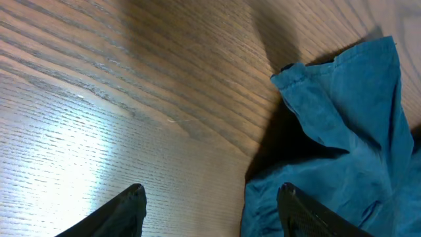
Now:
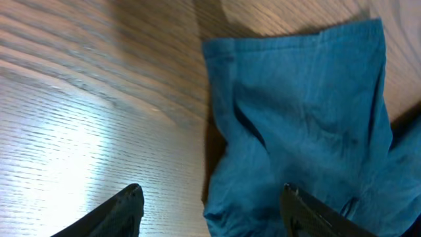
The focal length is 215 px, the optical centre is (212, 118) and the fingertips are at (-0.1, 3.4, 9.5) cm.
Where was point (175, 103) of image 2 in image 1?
[190, 115]
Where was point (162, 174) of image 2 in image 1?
[172, 183]
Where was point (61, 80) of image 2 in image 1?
[85, 90]
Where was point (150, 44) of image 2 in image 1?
[170, 59]
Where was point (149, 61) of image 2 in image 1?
[168, 75]
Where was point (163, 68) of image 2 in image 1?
[180, 81]
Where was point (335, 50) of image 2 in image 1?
[350, 69]
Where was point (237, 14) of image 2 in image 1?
[252, 33]
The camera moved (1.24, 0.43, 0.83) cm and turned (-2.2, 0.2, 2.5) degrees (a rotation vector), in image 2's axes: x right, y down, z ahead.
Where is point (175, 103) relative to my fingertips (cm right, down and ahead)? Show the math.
In image 1: (190, 115)
Lens distortion: small
Corrected for the turn = (190, 115) rotated by (2.2, -0.2, -2.5) degrees = (189, 108)
Parallax in x = 189 - 175 = 14 px
Pixels from centre = 189 - 212 = -23 px
Depth = (focal length * move right - pixels from centre * move ahead) / parallax = (215 * 1.24 - (-23) * 0.83) / 14 = (266.6 - (-19.09)) / 14 = 285.69 / 14 = 20.4 cm
Right of the camera = (x - centre x) * depth / focal length = (175 - 212) * 20.4 / 215 = -3.5 cm
Down from the camera = (y - centre y) * depth / focal length = (103 - 118) * 20.4 / 215 = -1.4 cm
Offset = (right, down, depth) - fingertips = (-3.5, -1.4, 20.4) - (-0.1, 3.4, 9.5) = (-3.4, -4.8, 10.9) cm
Would closing now pinch that exact spot? no
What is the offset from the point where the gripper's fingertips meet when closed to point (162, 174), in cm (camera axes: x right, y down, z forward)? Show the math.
In image 1: (172, 183)
Lens distortion: small, but there's too little parallax to triangulate reliably
Depth by eye ~ 22.9 cm
Right of the camera = (x - centre x) * depth / focal length = (162 - 212) * 22.9 / 215 = -5.3 cm
Down from the camera = (y - centre y) * depth / focal length = (174 - 118) * 22.9 / 215 = 6.0 cm
Offset = (right, down, depth) - fingertips = (-5.3, 6.0, 22.9) - (-0.1, 3.4, 9.5) = (-5.2, 2.6, 13.4) cm
Would closing now pinch that exact spot? no
